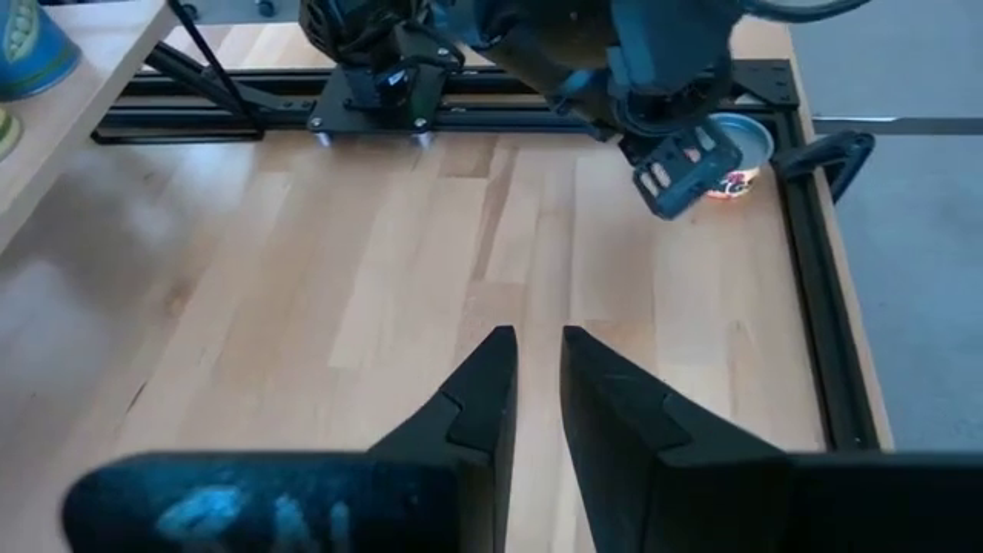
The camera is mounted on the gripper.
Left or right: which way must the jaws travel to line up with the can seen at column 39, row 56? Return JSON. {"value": "left"}
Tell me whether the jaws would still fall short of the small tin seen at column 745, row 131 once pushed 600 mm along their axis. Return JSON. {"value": false}
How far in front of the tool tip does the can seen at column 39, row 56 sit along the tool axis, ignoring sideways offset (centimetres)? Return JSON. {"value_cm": 27.0}
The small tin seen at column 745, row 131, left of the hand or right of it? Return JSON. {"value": "right"}
